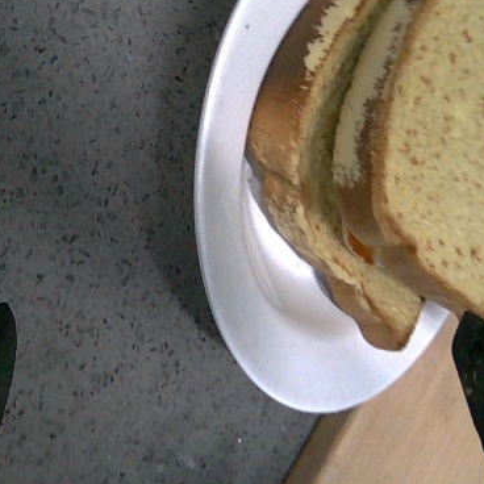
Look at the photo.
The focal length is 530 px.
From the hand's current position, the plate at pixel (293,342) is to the right.
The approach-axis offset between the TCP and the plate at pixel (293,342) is 6.9 centimetres.
